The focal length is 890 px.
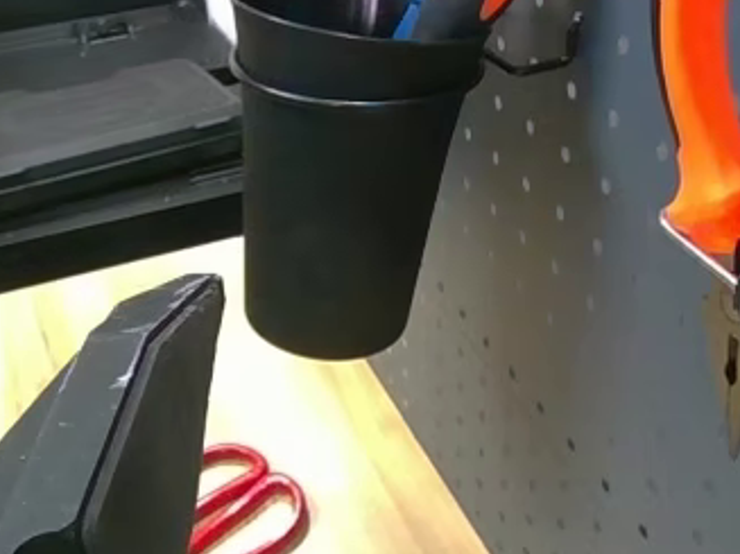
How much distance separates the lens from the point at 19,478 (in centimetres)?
8.4

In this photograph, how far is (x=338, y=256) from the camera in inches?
11.70

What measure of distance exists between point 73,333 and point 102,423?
1.978 ft

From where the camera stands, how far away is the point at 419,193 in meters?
0.294

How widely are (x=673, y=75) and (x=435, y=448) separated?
0.372m

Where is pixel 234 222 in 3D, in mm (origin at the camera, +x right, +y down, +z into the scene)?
(-159, -65, 1062)

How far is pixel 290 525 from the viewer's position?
51.0 cm

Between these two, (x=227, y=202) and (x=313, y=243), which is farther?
(x=227, y=202)

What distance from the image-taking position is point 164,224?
3.359 feet

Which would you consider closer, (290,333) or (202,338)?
(202,338)

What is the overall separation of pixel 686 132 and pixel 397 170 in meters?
0.105

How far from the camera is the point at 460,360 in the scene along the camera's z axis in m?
0.464

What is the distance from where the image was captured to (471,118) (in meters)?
0.380

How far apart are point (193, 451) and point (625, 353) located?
229 mm

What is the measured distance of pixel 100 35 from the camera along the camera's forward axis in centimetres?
146.7

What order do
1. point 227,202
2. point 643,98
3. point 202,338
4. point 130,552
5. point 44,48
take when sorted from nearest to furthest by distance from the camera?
point 130,552, point 202,338, point 643,98, point 227,202, point 44,48

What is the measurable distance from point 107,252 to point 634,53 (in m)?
0.833

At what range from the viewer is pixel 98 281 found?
2.357ft

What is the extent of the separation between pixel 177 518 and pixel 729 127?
15.1 cm

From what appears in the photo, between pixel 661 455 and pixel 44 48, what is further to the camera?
pixel 44 48

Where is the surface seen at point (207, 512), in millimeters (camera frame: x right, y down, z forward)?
(-93, 135, 521)

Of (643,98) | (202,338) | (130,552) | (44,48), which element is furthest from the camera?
(44,48)

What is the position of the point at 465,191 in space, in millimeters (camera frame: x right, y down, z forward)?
(43, -39, 406)
